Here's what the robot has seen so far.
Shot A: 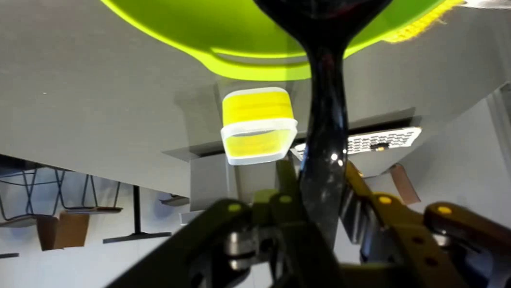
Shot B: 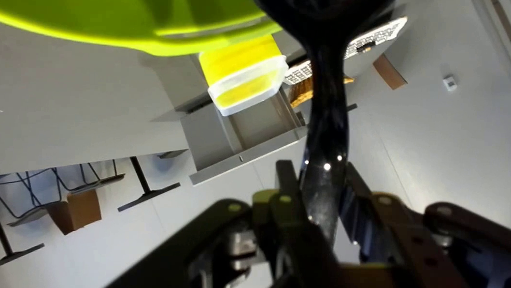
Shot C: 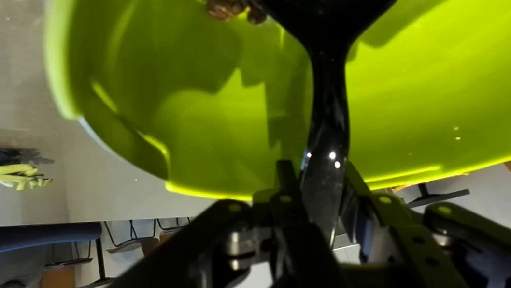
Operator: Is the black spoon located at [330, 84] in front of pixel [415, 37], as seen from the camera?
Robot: Yes
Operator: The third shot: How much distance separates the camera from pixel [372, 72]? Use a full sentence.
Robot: Seen from the camera, pixel [372, 72] lies at a depth of 0.192 metres.
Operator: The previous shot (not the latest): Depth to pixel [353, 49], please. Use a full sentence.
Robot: The camera sees pixel [353, 49] at a depth of 0.802 metres.
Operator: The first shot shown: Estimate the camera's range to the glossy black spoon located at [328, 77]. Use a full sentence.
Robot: Along the camera's viewing axis, the glossy black spoon located at [328, 77] is 0.136 metres out.
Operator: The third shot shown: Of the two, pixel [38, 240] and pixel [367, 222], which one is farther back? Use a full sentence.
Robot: Between pixel [38, 240] and pixel [367, 222], the object deeper in the scene is pixel [38, 240].
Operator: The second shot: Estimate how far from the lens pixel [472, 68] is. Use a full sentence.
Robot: Pixel [472, 68] appears at a camera distance of 2.957 metres.
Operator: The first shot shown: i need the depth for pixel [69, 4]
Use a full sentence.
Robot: In camera coordinates, pixel [69, 4] has a depth of 0.302 metres.
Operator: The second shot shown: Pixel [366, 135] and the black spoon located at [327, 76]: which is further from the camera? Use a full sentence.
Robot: Comparing pixel [366, 135] with the black spoon located at [327, 76], the object at greater depth is pixel [366, 135].
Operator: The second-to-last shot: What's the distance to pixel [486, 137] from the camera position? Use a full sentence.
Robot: As far as I can tell, pixel [486, 137] is 2.947 metres from the camera.
